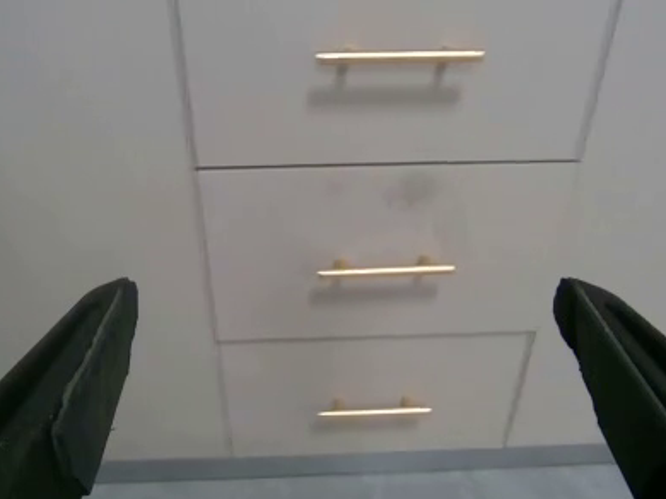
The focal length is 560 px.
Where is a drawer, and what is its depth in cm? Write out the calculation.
Location: (289, 110)
Opposite edges: (188, 83), (596, 83)
Span in the image = 596 − 188 = 408 px
Actual span ≈ 42.3 cm
Distance = focal length × actual span ÷ span in the image = 560 × 42.3 ÷ 408 = 58.1 cm
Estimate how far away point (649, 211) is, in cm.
66.9
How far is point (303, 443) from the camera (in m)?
0.881
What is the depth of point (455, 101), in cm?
58.0
